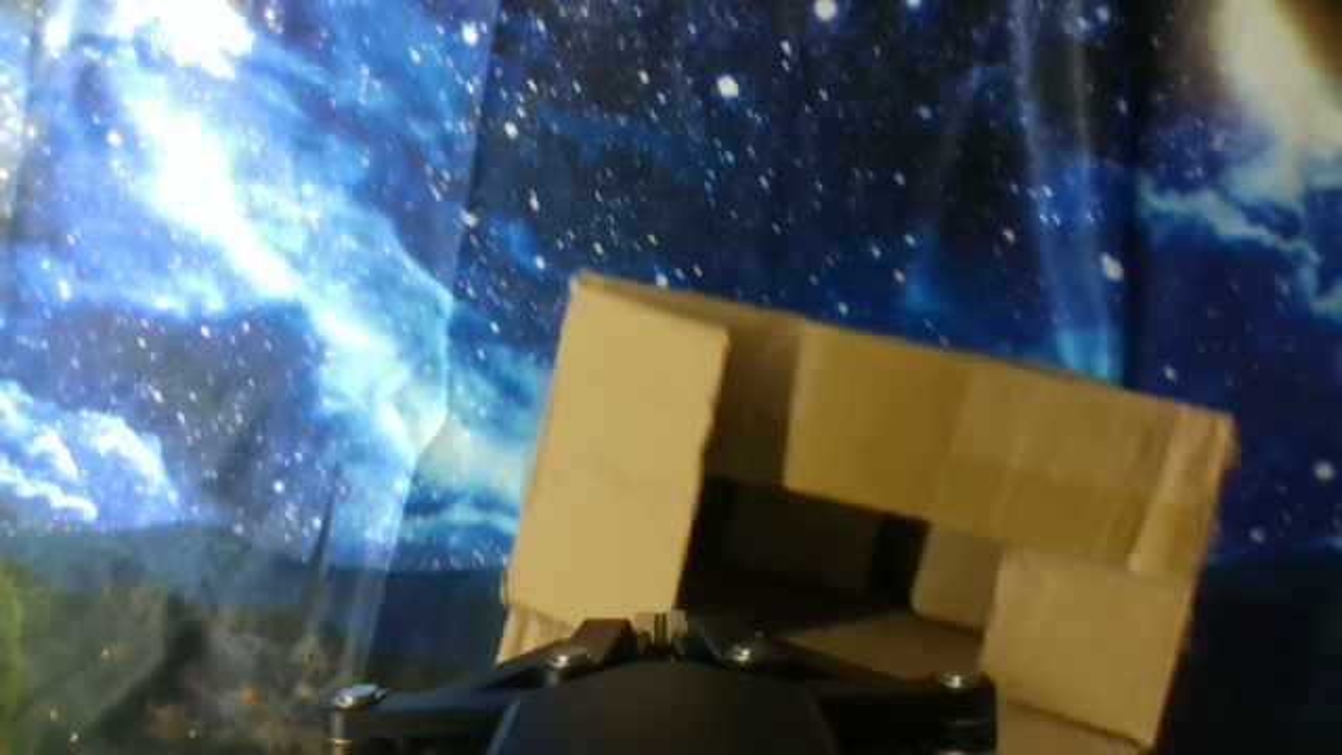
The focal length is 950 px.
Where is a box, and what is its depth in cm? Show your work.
Position in the image: (934, 506)
Edge pixels: (533, 461), (1190, 596)
Size in the image = √((1190 − 533)² + (596 − 461)²) = 671 px
Physical size ≈ 20.7 cm
Depth = focal length × physical size / size in the image = 950 × 20.7 / 671 = 29.3 cm
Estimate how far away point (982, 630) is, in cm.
37.1
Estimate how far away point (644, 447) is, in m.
0.28
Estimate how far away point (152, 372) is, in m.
0.44
